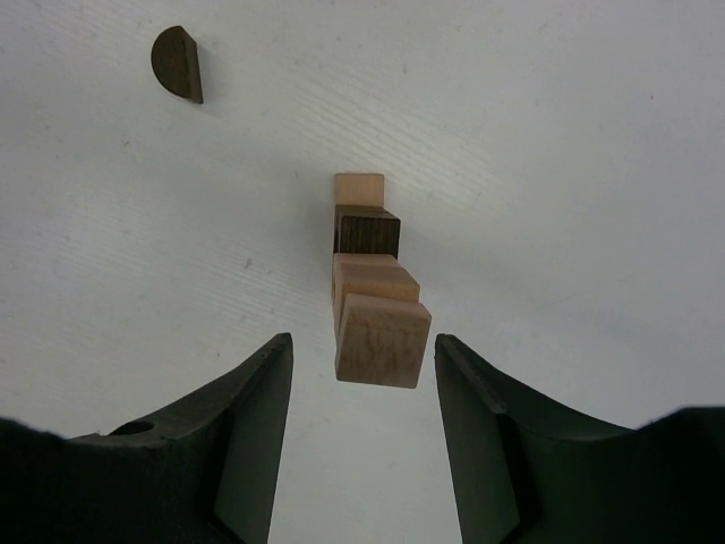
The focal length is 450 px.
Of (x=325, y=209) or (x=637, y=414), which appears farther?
(x=637, y=414)

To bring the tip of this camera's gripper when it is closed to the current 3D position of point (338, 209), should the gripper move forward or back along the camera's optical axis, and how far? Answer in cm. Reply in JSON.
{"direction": "forward", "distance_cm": 10.0}

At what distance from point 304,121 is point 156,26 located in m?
0.096

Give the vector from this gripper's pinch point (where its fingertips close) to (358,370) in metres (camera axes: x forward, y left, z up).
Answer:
(0.008, 0.003, -0.014)

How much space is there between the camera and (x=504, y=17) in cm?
27.1

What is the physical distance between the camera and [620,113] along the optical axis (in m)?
0.295

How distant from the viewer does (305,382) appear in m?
0.316

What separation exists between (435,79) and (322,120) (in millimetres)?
75

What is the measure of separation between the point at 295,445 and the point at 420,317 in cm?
21.7

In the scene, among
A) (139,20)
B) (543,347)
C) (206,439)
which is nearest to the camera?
(206,439)

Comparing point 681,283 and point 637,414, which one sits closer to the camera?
point 681,283

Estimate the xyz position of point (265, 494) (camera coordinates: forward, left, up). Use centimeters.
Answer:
(10.6, 2.5, -5.2)

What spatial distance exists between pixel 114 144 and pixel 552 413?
280mm

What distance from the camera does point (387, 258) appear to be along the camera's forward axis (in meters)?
0.211

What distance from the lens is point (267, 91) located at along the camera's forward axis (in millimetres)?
265

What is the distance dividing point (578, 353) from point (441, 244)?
141mm

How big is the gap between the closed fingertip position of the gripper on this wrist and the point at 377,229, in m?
0.083

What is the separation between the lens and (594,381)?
34.7cm

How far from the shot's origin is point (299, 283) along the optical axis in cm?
29.8

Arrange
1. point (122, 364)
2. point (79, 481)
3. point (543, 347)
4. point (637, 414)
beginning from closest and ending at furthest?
1. point (79, 481)
2. point (122, 364)
3. point (543, 347)
4. point (637, 414)

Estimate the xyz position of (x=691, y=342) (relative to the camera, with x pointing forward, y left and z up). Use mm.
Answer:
(349, -254, -51)

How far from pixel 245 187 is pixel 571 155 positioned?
21.6cm

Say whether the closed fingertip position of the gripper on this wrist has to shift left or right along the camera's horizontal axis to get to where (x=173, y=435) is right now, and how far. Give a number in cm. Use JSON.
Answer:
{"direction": "left", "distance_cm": 2.8}

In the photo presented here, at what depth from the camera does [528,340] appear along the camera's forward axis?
331mm

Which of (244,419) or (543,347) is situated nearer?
(244,419)

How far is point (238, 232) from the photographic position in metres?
0.284

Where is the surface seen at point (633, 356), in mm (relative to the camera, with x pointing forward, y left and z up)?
(346, -205, -61)
